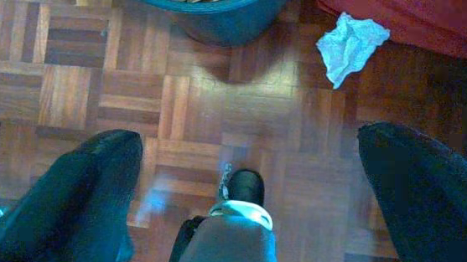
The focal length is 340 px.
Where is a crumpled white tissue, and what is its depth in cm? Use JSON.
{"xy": [348, 47], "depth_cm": 60.0}
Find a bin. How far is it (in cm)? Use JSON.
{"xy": [230, 12], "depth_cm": 39.2}
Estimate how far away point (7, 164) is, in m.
0.66
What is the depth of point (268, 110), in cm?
63.7
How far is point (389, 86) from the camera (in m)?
0.62
